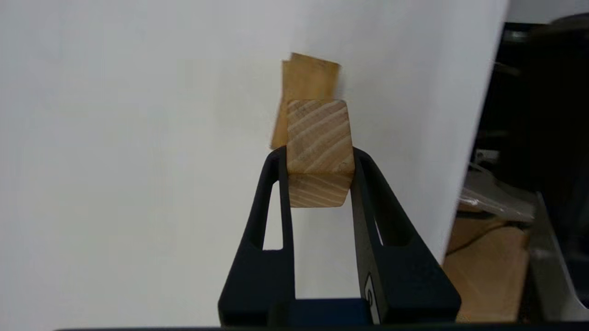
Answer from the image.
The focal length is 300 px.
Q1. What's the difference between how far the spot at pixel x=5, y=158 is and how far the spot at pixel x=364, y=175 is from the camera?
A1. 13.0cm

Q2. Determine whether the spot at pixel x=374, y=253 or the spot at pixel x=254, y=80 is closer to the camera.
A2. The spot at pixel x=374, y=253

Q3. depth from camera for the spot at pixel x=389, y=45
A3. 20.3cm

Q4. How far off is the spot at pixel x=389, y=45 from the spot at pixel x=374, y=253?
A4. 17.0cm

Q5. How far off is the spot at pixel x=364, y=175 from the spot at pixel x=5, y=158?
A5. 29.0cm

